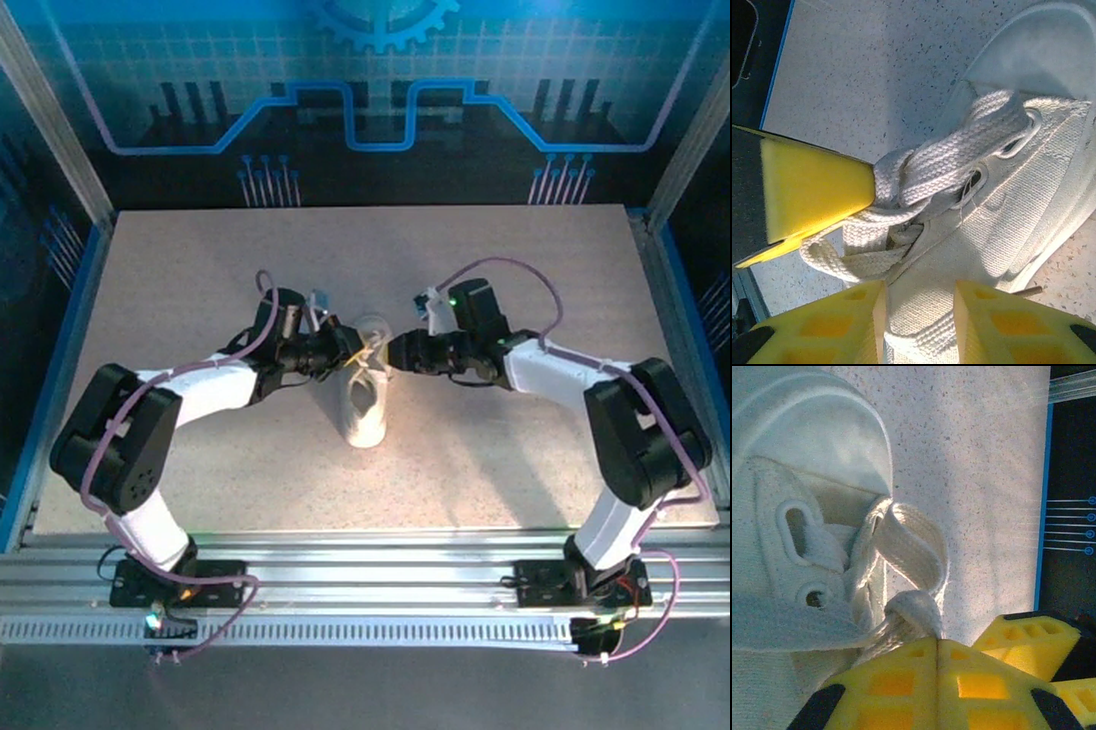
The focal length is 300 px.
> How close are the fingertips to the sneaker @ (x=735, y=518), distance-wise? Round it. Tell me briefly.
My estimate: 3 inches.
